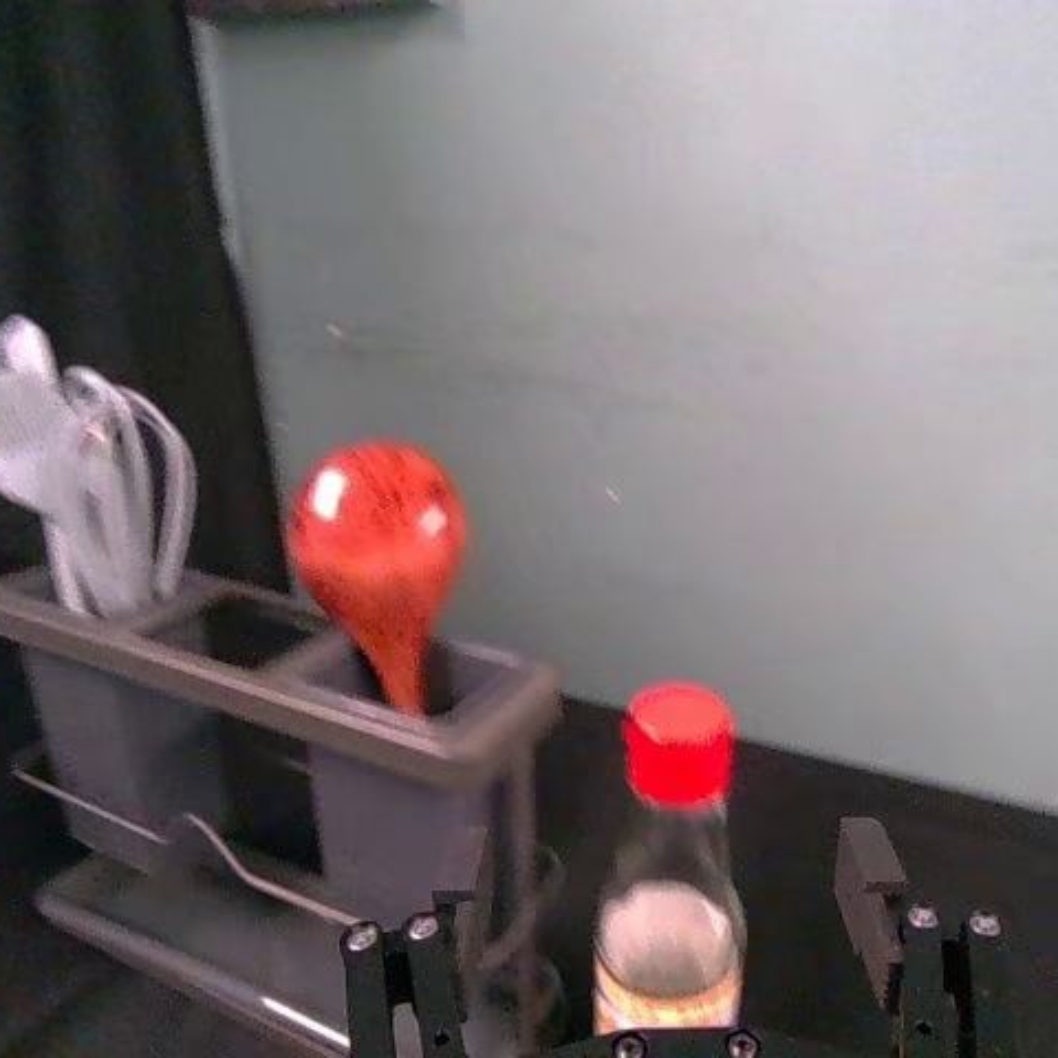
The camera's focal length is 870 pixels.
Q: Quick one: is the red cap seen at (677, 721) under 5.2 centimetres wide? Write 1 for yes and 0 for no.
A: 1
